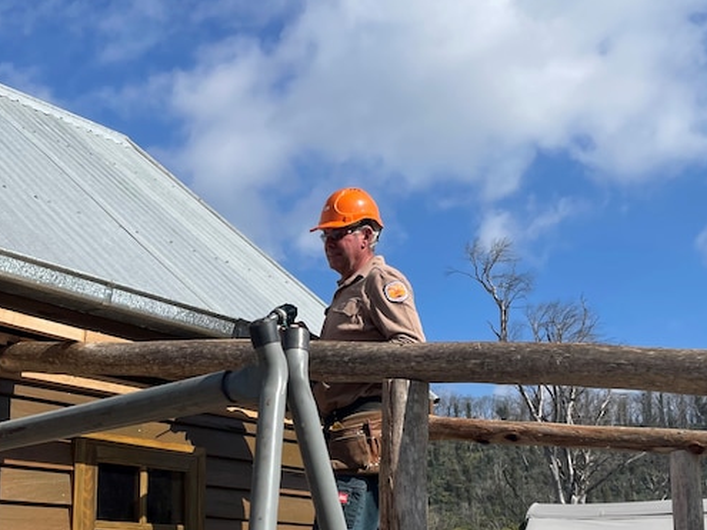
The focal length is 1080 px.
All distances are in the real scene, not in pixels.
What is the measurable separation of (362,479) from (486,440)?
1385 millimetres

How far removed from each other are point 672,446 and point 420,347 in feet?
8.97

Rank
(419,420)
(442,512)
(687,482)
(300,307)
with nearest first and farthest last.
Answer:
(419,420)
(687,482)
(300,307)
(442,512)

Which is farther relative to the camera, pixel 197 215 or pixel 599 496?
pixel 599 496

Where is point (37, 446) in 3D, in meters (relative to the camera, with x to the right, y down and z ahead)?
(-1.37, 0.79, 4.66)

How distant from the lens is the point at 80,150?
7.49m

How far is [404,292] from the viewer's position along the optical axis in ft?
14.4

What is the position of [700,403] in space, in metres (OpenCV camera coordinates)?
(15.28, 6.11, 47.43)

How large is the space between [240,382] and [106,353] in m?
1.90

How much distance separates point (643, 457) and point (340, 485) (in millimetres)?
39230

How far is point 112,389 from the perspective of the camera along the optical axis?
5140mm

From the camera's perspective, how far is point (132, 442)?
5143 mm

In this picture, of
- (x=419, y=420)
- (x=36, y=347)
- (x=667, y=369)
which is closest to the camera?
(x=667, y=369)

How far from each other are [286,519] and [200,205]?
2969 mm

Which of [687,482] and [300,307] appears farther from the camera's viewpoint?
[300,307]

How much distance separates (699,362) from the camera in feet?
9.14

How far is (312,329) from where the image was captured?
260 inches

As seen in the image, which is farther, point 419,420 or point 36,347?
point 36,347

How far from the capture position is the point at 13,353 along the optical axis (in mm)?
4510

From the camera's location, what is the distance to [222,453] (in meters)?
5.66

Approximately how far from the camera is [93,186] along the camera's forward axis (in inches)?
263

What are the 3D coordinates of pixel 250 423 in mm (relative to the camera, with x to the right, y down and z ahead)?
(-567, 874, 5935)

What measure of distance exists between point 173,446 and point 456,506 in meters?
34.6
